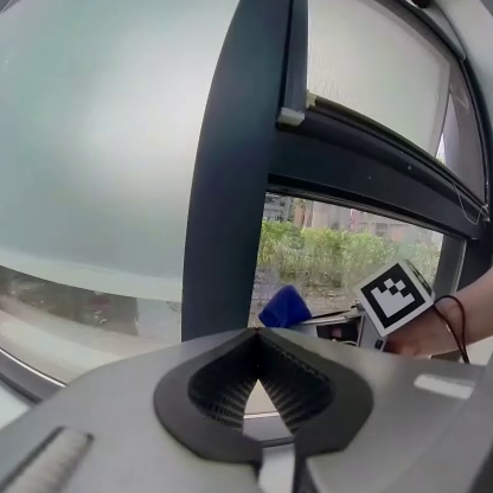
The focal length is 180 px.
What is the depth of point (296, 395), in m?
0.071
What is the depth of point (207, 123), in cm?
16.0
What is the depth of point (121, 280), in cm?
25.7
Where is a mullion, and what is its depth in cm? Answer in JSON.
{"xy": [239, 146], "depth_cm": 17.0}
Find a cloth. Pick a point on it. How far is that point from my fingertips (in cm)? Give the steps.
Where the fingertips would meet: at (271, 326), depth ≈ 11.0 cm
Cloth: at (286, 307), depth ≈ 25.5 cm
Ahead = object depth − fingertip depth = 25.5 − 11.0 = 14.5 cm
Right of the fingertips ≈ 3.2 cm
Down from the fingertips ≈ 4.0 cm
Distance = √(ahead² + right² + down²) = √(14.5² + 3.2² + 4.0²) = 15.4 cm
